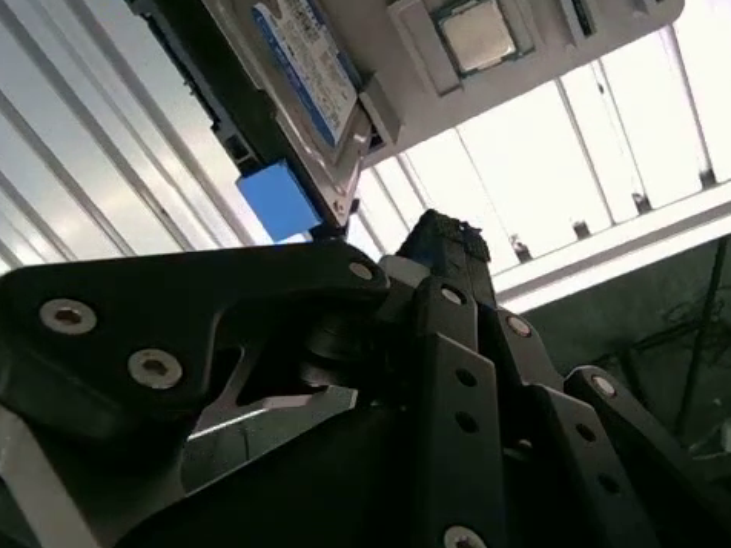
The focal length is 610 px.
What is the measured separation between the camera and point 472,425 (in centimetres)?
8.4

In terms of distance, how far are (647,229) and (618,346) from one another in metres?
1.116

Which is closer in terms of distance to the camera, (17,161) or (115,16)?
(115,16)

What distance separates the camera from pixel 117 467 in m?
0.072

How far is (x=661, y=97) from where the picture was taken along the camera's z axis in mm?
335

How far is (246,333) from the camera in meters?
0.096

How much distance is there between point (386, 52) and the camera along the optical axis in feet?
1.087

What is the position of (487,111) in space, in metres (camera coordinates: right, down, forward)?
(0.071, -0.094, 0.350)

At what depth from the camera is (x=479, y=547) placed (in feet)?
0.210

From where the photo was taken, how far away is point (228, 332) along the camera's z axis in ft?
0.299

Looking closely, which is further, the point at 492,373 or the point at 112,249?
the point at 112,249

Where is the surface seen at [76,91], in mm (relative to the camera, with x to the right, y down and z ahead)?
(-170, -108, 372)

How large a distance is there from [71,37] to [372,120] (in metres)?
0.182

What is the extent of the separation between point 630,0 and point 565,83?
52 millimetres

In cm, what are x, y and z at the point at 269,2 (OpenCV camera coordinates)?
(-3.7, -10.7, 24.3)

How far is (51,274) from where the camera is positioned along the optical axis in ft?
0.261

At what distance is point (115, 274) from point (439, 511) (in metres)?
0.053

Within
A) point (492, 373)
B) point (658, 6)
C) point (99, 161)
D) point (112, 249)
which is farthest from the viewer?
point (112, 249)

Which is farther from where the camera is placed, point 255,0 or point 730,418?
point 730,418

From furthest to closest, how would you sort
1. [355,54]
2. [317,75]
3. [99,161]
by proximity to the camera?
[99,161] → [355,54] → [317,75]

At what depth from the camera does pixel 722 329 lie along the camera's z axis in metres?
1.340

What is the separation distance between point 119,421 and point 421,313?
5.7 cm

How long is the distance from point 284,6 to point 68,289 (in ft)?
0.706
